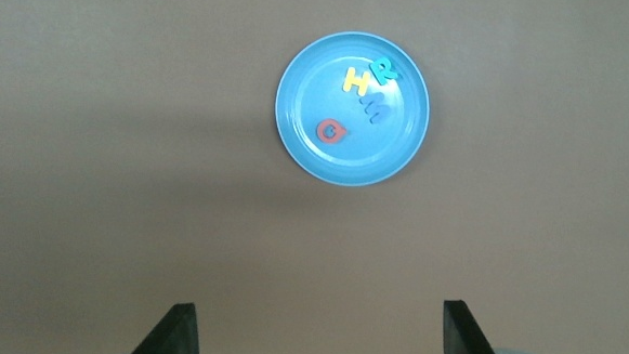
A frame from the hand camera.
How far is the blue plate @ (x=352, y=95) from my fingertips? 415 mm.
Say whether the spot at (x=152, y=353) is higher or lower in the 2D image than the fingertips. Lower.
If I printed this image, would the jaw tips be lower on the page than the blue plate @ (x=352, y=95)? Yes.
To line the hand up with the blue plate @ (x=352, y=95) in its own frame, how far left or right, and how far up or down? Right 19 mm and up 91 mm.
